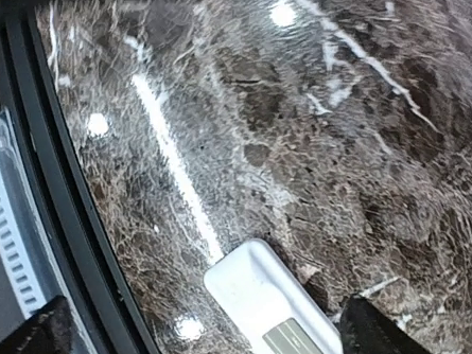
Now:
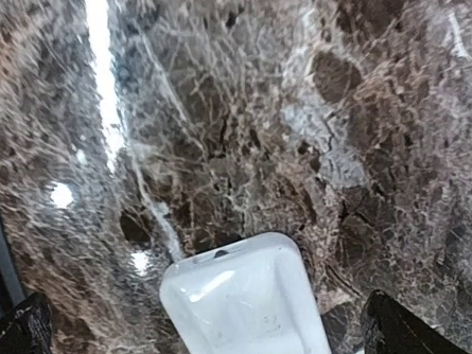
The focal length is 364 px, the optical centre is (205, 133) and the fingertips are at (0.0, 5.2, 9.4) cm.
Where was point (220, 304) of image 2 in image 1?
[229, 278]
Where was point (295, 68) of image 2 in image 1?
[236, 157]
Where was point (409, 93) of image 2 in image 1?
[299, 146]
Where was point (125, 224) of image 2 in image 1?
[184, 256]
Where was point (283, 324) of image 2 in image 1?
[265, 282]
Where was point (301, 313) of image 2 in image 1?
[276, 275]
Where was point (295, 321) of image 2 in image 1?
[273, 280]
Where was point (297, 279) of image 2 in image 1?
[265, 255]
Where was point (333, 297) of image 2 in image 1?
[306, 270]
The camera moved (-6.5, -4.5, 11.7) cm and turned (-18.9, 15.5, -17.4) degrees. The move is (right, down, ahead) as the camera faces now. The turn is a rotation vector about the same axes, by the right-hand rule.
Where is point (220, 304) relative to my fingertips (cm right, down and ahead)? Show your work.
In image 1: (229, 278)
Lens distortion: large, but it mostly cancels out here
With the camera's turn undone = (229, 278) rotated by (18.9, -15.5, 17.4) degrees = (106, 140)
Disparity in y = 140 - 304 = -164 px
Pixels from centre = 140 - 133 = 7 px
Depth = (focal length * move down - pixels from centre * move ahead) / disparity = (364 * (-4.5) - 7 * 11.7) / (-164) = (-1638 - 81.9) / (-164) = -1719.9 / (-164) = 10.5 cm
Right of the camera ≈ 0.5 cm
Down from the camera ≈ 5.4 cm
From the fingertips = (right, down, depth) - fingertips = (0.5, 5.4, 10.5) - (0.0, 5.2, 9.4) = (0.5, 0.2, 1.1) cm
Would the fingertips close on that exact spot? maybe
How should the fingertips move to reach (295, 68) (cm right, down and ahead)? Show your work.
In image 1: (236, 157)
Lens distortion: small
With the camera's turn undone = (236, 157) rotated by (18.9, -15.5, 17.4) degrees = (147, 28)
Disparity in x = 147 - 295 = -148 px
Pixels from centre = 147 - 205 = -58 px
Depth = (focal length * move right - pixels from centre * move ahead) / disparity = (364 * (-6.5) - (-58) * 11.7) / (-148) = (-2366 - (-678.6)) / (-148) = -1687.4 / (-148) = 11.4 cm
Right of the camera = (x - centre x) * depth / focal length = (295 - 205) * 11.4 / 364 = 2.8 cm
Down from the camera = (y - centre y) * depth / focal length = (68 - 133) * 11.4 / 364 = -2.0 cm
From the fingertips = (right, down, depth) - fingertips = (2.8, -2.0, 11.4) - (0.0, 5.2, 9.4) = (2.8, -7.2, 2.0) cm
Would the fingertips close on that exact spot? no
